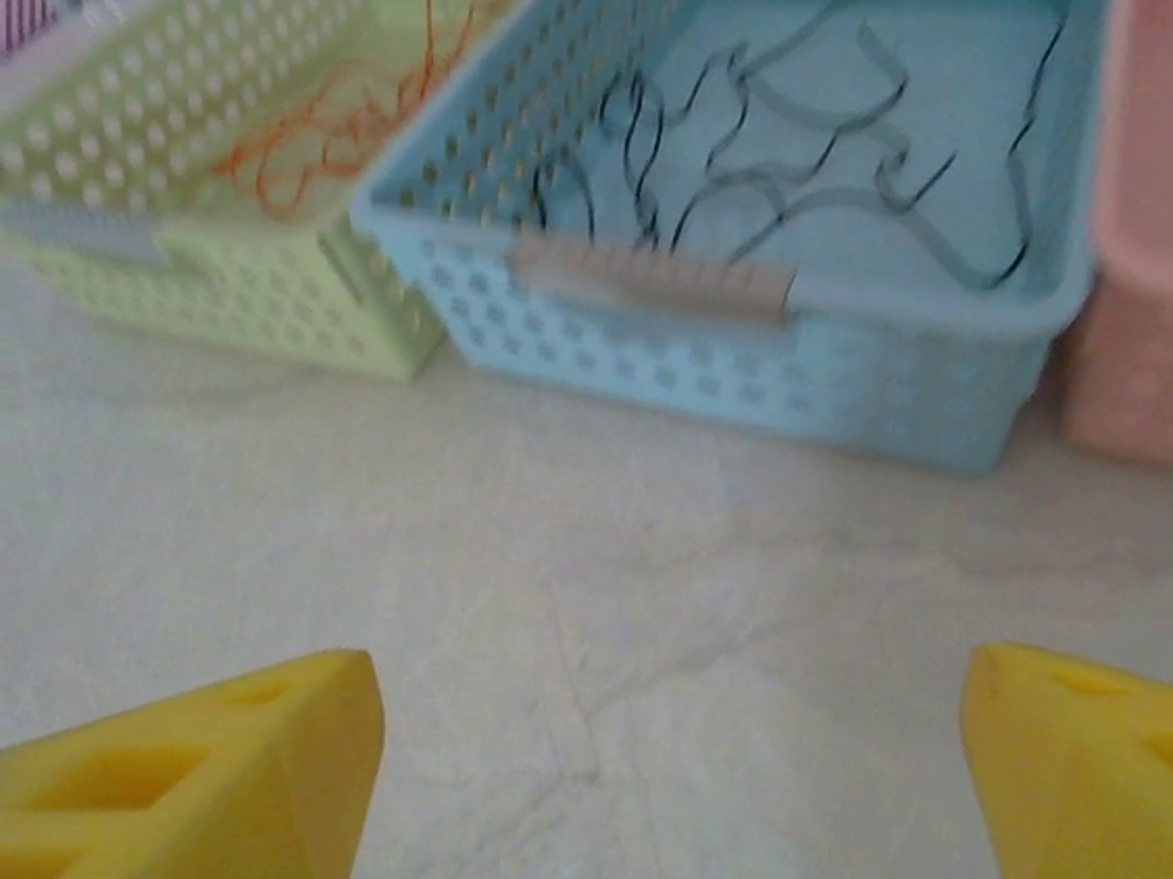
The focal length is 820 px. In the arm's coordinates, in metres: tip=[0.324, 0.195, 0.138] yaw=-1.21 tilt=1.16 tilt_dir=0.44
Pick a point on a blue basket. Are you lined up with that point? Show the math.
Blue basket: at (834, 369)
Going straight down, the gripper lands: below the image
Offset right in the image ≈ 0.032 m
Offset up in the image ≈ 0.114 m
Image right, in the arm's axes = (cos(yaw), sin(yaw)) = (cos(-1.21), sin(-1.21)) = (0.353, -0.936)
Image up, in the arm's axes = (-sin(yaw), cos(yaw)) = (0.936, 0.353)
Move = offset right × image right + offset up × image up = 0.032 × (0.353, -0.936) + 0.114 × (0.936, 0.353) = (0.118, 0.010) m
Goal = tip + move = (0.324, 0.195) + (0.118, 0.010) = (0.442, 0.205) m
Length of the move = √(0.118² + 0.010²) = 0.118 m
Lined up (within 0.02 m)? 0.118 ≥ 0.02, so no
